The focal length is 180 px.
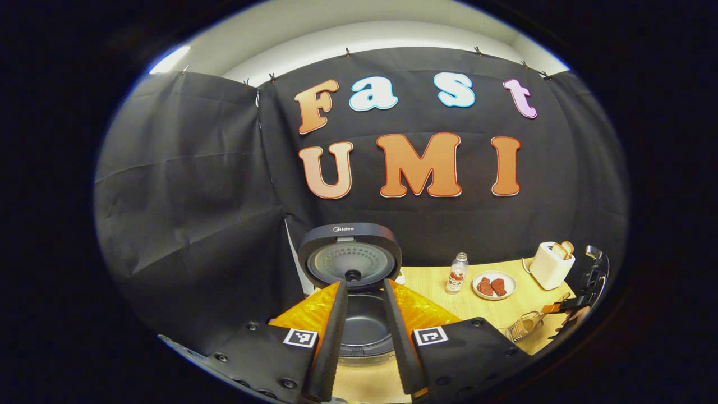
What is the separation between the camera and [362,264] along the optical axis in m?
0.423

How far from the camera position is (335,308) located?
0.334 feet

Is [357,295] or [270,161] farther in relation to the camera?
[270,161]

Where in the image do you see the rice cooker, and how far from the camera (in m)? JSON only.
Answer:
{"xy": [364, 329], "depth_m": 0.432}

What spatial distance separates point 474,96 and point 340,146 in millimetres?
729

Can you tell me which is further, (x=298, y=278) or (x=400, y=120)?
(x=298, y=278)

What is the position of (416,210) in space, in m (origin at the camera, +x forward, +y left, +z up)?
(0.801, -0.264, -0.032)

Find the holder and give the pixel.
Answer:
(525,327)

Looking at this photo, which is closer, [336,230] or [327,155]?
[336,230]

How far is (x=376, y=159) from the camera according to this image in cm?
81.2

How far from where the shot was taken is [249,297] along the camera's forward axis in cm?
73.6

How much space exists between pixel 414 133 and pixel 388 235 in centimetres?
59.3

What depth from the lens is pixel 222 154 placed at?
686 mm

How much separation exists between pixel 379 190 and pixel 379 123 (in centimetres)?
36.3

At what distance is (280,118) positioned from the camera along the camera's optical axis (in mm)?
963

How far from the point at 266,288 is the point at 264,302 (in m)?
0.116

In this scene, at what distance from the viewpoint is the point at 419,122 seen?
69.0 centimetres

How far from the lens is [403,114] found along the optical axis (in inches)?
27.82

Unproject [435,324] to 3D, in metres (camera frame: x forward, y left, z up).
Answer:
(0.075, -0.044, -0.080)
